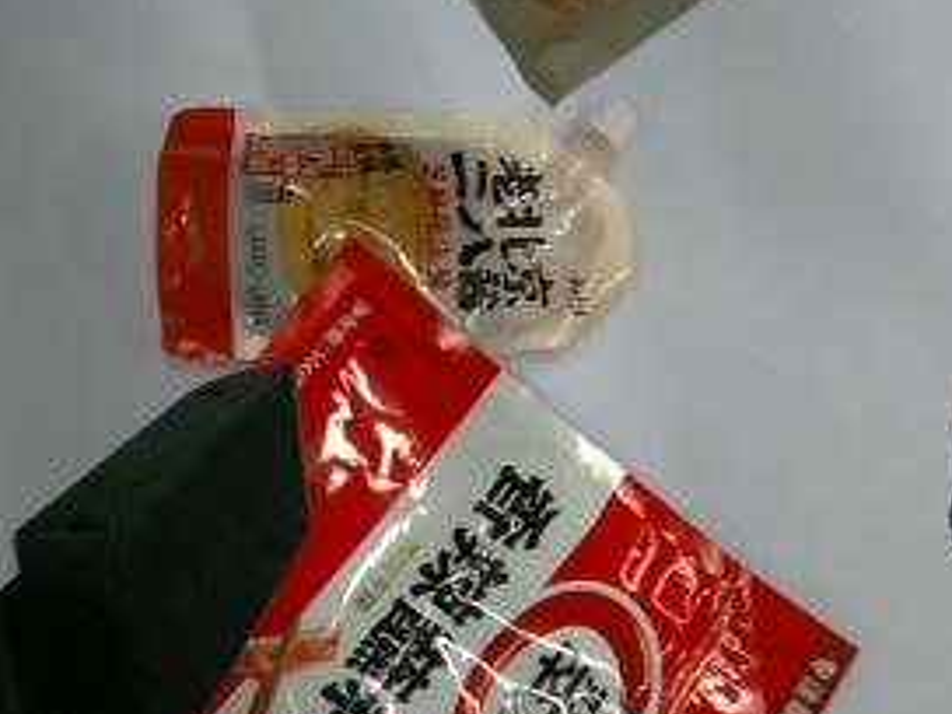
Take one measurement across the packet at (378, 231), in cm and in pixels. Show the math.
Real size ≈ 16.5 cm
Edge pixels: (158, 235), (630, 227)
Apparent size = √((630 − 158)² + (235 − 227)²) = 472 px
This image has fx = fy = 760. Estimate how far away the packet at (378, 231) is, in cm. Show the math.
Distance = focal length × real size / apparent size = 760 × 16.5 / 472 = 26.6 cm
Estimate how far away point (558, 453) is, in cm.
26.5
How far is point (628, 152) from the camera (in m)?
0.305
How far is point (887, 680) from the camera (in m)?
0.280
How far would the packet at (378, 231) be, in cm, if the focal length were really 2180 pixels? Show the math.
Distance = focal length × real size / apparent size = 2180 × 16.5 / 472 = 76.2 cm
